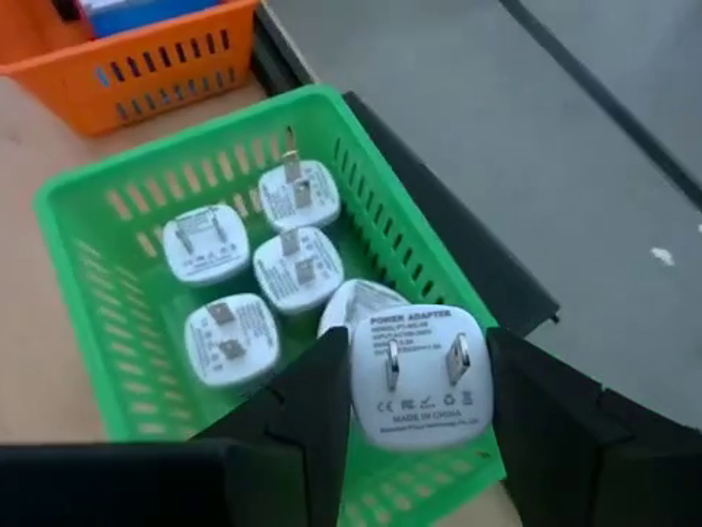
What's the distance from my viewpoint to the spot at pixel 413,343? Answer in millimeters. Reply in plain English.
In this image, the depth of the spot at pixel 413,343 is roughly 94 millimeters.
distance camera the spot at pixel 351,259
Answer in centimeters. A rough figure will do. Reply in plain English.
The distance from the camera to the spot at pixel 351,259 is 21 centimeters.
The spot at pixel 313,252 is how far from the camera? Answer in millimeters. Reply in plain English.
The spot at pixel 313,252 appears at a camera distance of 176 millimeters.
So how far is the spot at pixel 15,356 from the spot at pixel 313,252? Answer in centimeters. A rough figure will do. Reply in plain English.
Between the spot at pixel 15,356 and the spot at pixel 313,252, the distance is 13 centimeters.
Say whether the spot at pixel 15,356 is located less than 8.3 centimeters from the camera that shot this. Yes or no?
No.
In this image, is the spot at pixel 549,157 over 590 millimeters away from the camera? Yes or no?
Yes.
